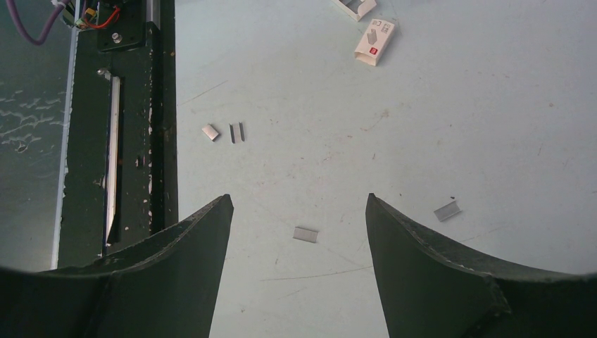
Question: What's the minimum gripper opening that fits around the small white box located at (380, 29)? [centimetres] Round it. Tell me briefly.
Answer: The width of the small white box located at (380, 29) is 3 cm.

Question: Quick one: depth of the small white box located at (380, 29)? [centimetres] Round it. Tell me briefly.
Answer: The range from the camera to the small white box located at (380, 29) is 38 cm.

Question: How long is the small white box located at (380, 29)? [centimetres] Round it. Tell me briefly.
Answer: The real-world length of the small white box located at (380, 29) comes to approximately 6 cm.

